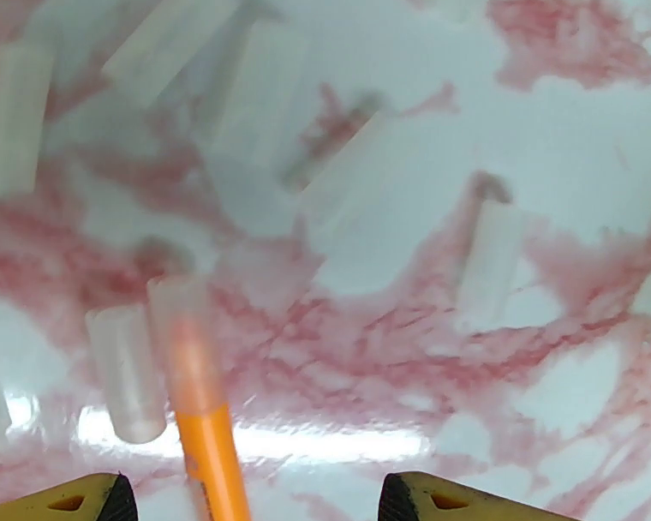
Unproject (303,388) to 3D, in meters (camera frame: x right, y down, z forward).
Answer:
(-0.006, 0.038, 0.170)

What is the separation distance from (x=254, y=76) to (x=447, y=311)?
9.3cm

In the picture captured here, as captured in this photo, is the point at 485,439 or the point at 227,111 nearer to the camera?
the point at 227,111

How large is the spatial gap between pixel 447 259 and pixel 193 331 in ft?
0.262

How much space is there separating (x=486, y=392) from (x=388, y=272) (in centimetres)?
6.3

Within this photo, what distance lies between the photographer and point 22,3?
0.121 m

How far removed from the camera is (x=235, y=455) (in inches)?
6.14

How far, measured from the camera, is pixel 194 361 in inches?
6.13

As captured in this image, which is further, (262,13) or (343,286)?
(343,286)

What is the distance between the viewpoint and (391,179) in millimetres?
166

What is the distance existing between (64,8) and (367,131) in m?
0.089

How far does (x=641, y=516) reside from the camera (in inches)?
10.61

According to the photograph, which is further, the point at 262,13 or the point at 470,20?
the point at 470,20

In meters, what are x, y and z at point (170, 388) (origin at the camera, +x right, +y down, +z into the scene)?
(-0.042, 0.036, 0.155)

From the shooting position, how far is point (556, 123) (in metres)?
0.186

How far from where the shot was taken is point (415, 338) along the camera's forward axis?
180 mm

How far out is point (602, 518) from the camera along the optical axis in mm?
251
